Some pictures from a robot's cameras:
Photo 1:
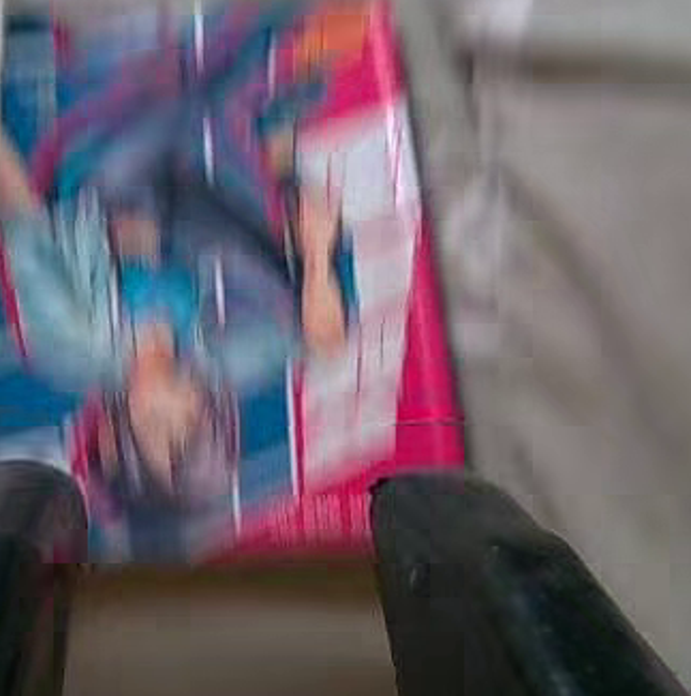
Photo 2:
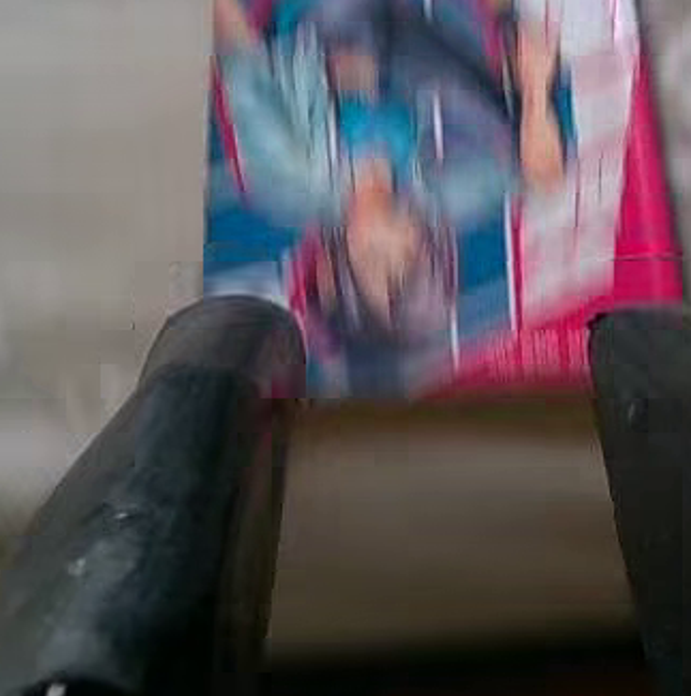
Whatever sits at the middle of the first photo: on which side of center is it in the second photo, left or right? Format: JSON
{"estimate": "right"}
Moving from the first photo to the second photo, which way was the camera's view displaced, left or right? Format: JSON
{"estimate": "left"}
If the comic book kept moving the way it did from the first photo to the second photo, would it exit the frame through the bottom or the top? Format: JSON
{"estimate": "the top"}
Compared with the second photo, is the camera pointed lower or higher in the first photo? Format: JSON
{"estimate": "higher"}
